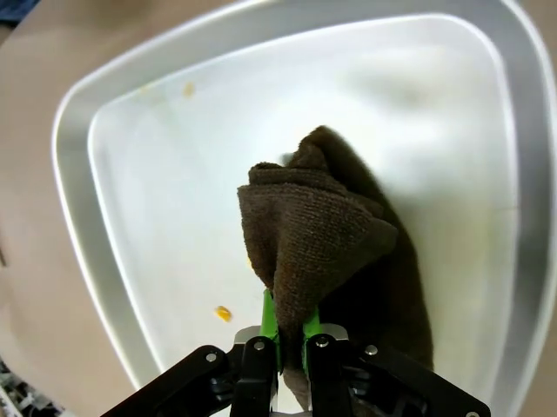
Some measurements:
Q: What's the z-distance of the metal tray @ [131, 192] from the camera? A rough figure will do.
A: Approx. 20 cm.
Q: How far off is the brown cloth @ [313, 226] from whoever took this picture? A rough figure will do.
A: Approx. 11 cm.
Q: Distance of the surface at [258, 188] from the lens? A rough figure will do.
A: Approx. 12 cm.
